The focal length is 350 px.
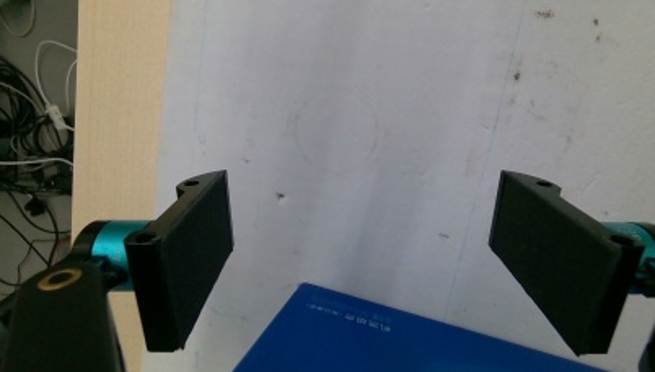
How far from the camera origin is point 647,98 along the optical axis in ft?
0.558

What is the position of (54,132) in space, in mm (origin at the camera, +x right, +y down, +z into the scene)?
(-808, -157, 1045)

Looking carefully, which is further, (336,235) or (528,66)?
(336,235)

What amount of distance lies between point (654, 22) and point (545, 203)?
15.5 cm

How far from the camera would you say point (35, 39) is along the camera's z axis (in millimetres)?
1015

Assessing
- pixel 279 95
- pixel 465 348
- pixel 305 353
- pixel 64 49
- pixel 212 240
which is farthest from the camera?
pixel 64 49

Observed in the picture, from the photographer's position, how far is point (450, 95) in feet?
0.627

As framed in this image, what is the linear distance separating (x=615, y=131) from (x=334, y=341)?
0.577 feet

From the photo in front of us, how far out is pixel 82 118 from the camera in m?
0.261

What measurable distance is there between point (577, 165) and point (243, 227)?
197 mm

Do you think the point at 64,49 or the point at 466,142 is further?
the point at 64,49

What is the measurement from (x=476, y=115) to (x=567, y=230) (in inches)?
5.02

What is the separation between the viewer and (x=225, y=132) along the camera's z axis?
0.228 meters

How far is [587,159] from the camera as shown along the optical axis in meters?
0.180

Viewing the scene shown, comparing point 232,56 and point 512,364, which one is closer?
point 512,364

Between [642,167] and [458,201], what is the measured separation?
90mm

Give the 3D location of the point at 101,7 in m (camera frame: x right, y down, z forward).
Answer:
(-0.158, -0.125, 0.246)

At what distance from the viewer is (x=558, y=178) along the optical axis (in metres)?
0.185

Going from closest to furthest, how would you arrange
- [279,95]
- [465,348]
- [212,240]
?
[212,240], [465,348], [279,95]

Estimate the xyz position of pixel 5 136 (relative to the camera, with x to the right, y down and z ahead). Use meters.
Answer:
(-0.992, -0.153, 1.091)

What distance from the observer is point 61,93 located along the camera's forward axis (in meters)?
1.022

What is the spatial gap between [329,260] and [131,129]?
6.61 inches

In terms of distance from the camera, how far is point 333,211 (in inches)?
8.59
